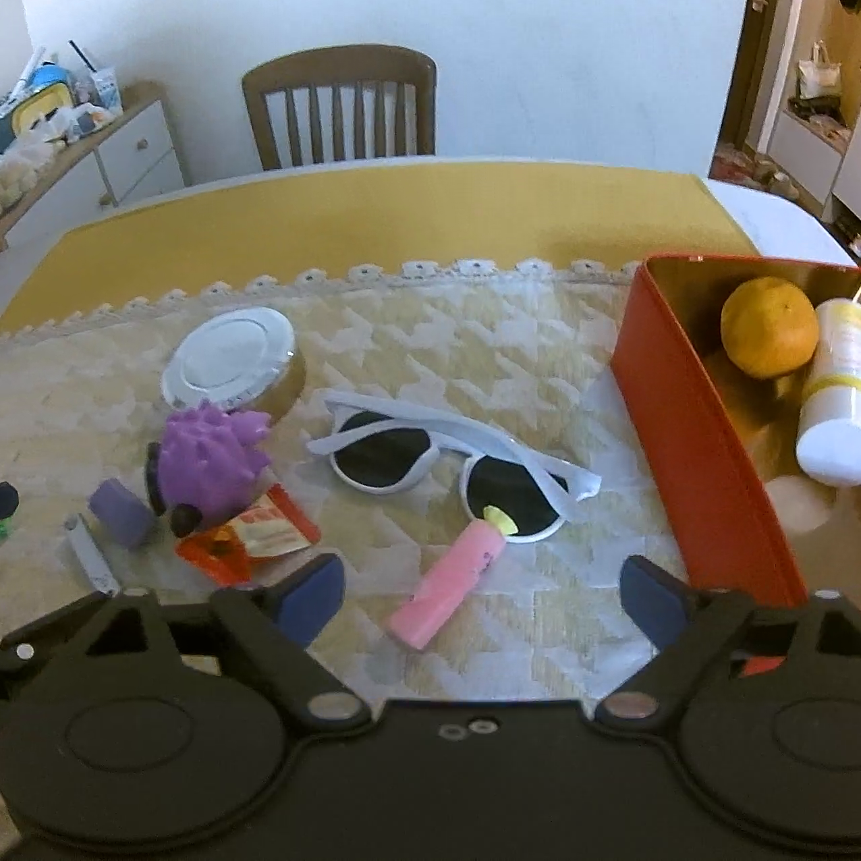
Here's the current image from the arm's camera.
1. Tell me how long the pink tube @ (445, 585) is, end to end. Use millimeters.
Maybe 61 mm.
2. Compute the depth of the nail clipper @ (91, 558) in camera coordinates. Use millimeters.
I'd say 175 mm.
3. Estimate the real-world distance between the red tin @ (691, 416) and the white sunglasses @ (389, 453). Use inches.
They're about 4.9 in apart.
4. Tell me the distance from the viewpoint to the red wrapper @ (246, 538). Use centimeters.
I'd estimate 17.2 cm.
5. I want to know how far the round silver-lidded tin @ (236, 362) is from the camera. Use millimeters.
220 mm from the camera.
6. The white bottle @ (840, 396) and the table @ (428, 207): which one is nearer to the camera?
The white bottle is closer.
